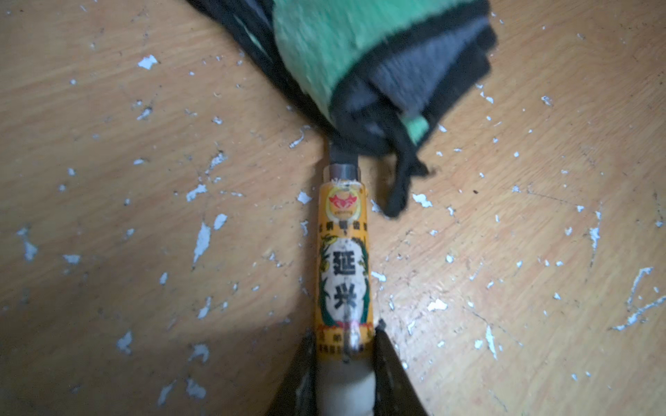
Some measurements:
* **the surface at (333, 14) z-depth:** 7.9cm
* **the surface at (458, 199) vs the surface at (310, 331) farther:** the surface at (458, 199)
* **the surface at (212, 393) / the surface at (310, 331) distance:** 4.1cm
